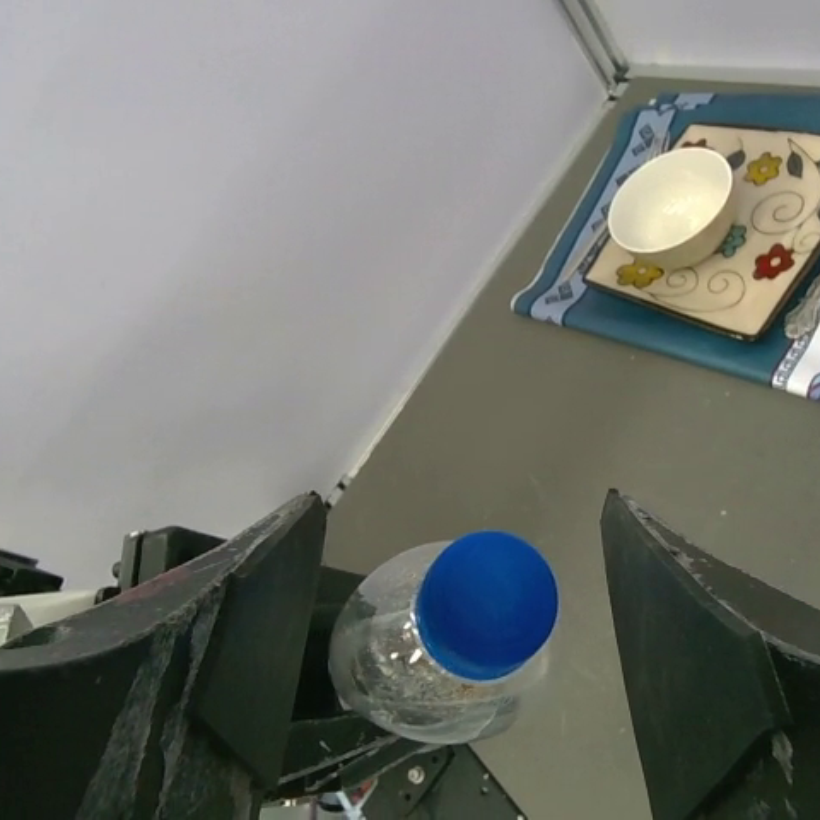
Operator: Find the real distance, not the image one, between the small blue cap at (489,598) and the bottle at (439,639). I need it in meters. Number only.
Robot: 0.013
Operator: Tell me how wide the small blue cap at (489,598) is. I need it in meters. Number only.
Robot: 0.031
